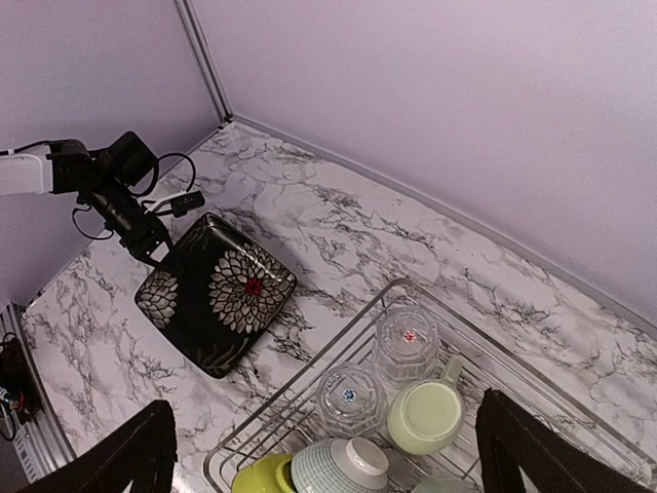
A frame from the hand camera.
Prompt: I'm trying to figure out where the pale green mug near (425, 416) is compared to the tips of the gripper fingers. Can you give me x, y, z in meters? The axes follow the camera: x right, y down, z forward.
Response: (0.091, 0.103, 0.187)

